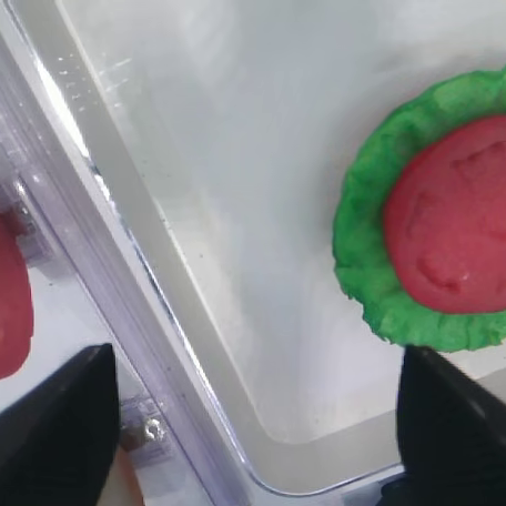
In the left-right direction, how far is the tomato slice at x=493, y=212 from the fingers?
a. left: 9 cm
b. right: 9 cm
=> b. right: 9 cm
How far in front of the tool tip does the tomato slice at x=493, y=212 sit along the tool axis, ignoring sideways offset?
a. 5 cm
b. 3 cm
c. 9 cm
d. 2 cm
=> c. 9 cm
